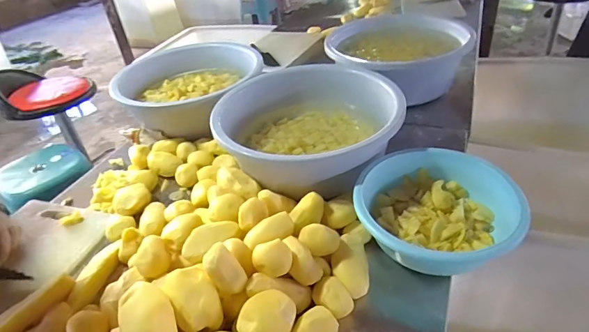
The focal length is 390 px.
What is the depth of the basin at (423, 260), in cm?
71.0
